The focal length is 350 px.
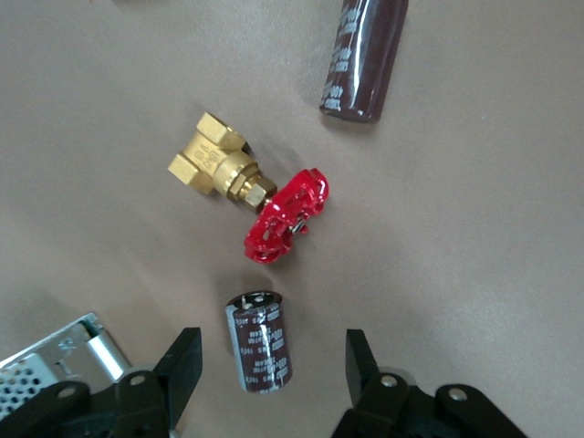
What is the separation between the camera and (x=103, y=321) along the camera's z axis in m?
0.21

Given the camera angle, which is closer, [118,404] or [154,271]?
[118,404]

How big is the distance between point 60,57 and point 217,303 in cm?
15.6

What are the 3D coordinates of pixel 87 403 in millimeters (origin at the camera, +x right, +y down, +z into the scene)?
(-63, 55, 106)

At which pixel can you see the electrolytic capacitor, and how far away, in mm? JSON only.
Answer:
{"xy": [258, 340], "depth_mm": 178}

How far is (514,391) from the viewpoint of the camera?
209 mm

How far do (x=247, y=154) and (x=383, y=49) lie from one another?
3.28 inches

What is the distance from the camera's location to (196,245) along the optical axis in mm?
200

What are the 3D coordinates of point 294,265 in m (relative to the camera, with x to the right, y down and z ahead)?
(0.000, 0.024, 0.200)

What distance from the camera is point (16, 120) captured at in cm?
19.0

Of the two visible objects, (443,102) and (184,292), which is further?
(184,292)

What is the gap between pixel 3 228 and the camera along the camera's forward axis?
20.1 centimetres

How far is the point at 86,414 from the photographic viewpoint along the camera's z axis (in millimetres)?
103

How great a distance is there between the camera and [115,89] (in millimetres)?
186

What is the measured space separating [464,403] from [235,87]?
16.8cm

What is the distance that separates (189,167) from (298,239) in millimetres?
70

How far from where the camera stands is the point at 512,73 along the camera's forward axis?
0.18 meters
